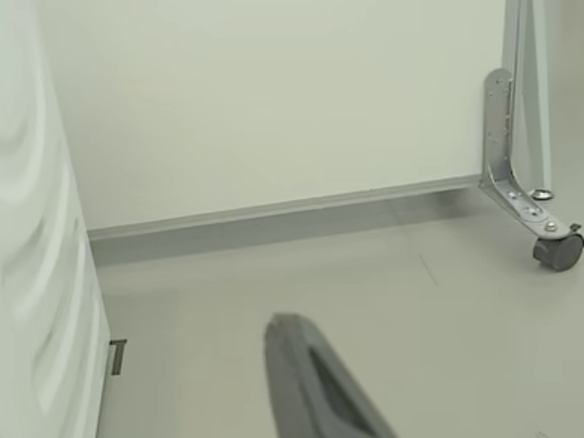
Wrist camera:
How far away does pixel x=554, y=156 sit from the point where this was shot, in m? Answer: About 1.427 m from the camera.
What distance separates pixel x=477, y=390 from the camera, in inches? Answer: Estimated at 34.5 in.
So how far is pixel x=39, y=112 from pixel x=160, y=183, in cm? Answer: The distance is about 42.4 cm.
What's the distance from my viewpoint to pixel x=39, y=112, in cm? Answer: Roughly 71.4 cm from the viewpoint.
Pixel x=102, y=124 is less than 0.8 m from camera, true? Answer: No
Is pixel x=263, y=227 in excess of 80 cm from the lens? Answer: Yes
